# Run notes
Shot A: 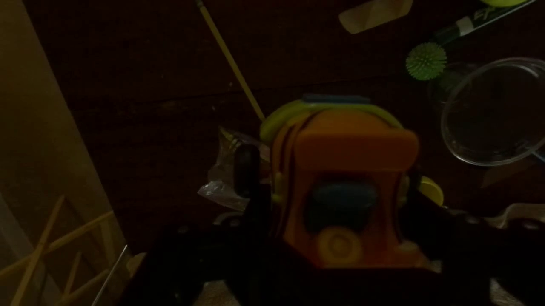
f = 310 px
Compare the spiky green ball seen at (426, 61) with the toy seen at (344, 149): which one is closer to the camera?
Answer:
the toy
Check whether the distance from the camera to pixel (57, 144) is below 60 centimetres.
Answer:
nope
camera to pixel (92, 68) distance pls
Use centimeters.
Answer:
roughly 40.0 centimetres
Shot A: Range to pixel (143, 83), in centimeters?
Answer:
roughly 40.1 centimetres
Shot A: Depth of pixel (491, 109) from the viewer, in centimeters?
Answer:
roughly 30.9 centimetres
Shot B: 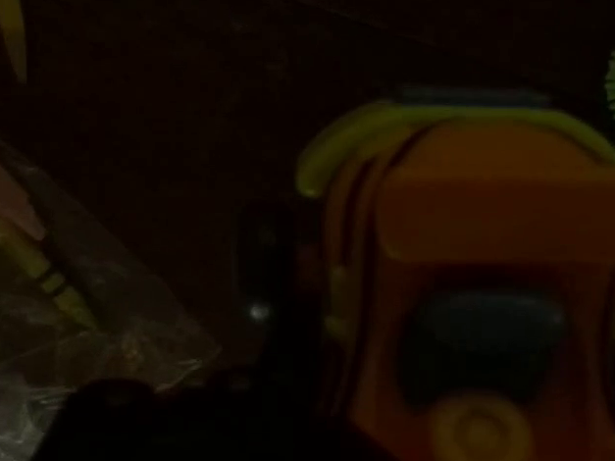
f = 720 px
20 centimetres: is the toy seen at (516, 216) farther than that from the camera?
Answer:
nope
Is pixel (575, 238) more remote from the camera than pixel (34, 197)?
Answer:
nope
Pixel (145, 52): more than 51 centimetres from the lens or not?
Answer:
nope
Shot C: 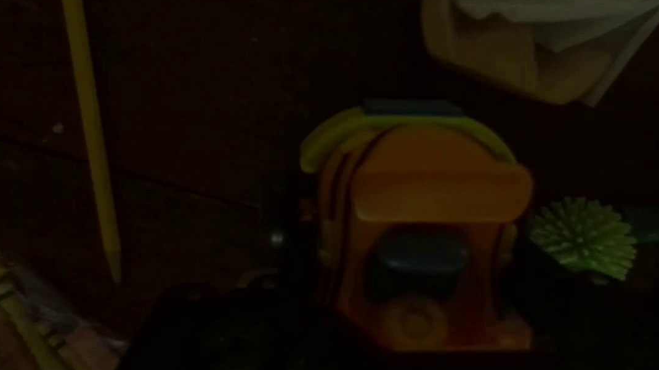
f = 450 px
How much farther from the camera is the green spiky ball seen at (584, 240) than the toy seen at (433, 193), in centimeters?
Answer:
roughly 5.2 centimetres
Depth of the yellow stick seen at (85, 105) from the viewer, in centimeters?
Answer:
roughly 18.5 centimetres
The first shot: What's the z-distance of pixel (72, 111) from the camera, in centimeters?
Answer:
roughly 43.3 centimetres
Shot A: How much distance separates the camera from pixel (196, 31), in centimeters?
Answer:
roughly 36.5 centimetres
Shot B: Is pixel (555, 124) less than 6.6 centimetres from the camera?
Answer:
nope
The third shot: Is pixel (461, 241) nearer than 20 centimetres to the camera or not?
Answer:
yep
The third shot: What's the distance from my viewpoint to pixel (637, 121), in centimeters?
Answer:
roughly 19.8 centimetres
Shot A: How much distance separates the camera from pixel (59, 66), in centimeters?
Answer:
roughly 40.5 centimetres
